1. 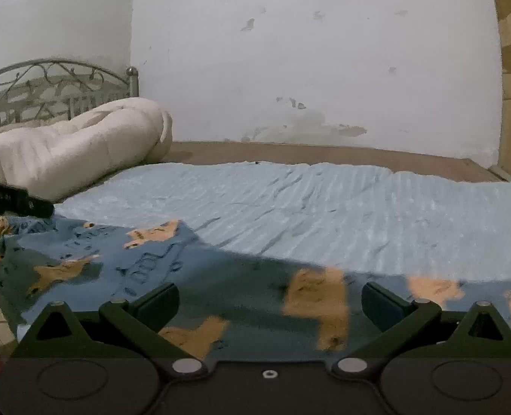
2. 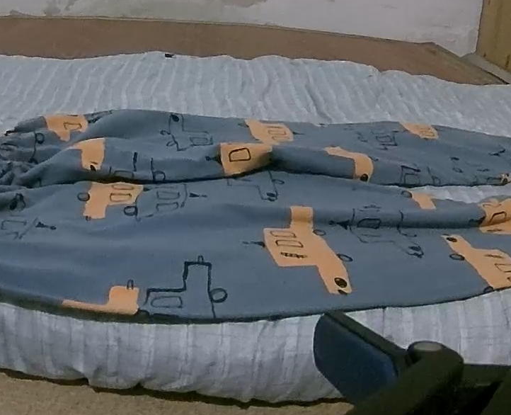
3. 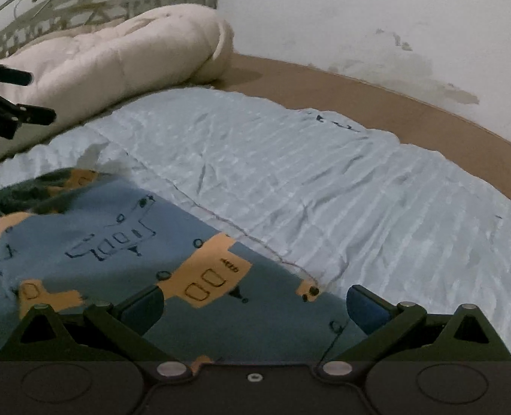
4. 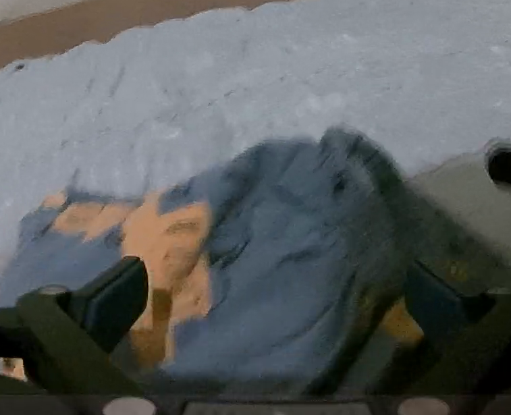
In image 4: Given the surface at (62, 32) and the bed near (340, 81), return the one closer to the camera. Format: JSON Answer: {"answer": "bed near (340, 81)"}
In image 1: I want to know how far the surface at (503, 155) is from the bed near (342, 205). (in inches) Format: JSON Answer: {"answer_in": 48.0}
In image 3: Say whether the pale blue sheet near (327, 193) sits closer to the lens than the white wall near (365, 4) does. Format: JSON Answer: {"answer": true}
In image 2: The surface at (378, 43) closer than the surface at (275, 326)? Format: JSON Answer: {"answer": false}
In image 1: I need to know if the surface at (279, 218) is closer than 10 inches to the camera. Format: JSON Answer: {"answer": false}
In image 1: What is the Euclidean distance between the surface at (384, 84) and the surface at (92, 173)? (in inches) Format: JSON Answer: {"answer_in": 51.2}
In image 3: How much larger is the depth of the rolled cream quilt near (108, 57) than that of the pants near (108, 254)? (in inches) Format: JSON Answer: {"answer_in": 11.0}
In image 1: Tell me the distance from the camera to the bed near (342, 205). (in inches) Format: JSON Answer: {"answer_in": 16.0}
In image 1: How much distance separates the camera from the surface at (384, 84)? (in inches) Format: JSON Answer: {"answer_in": 46.9}
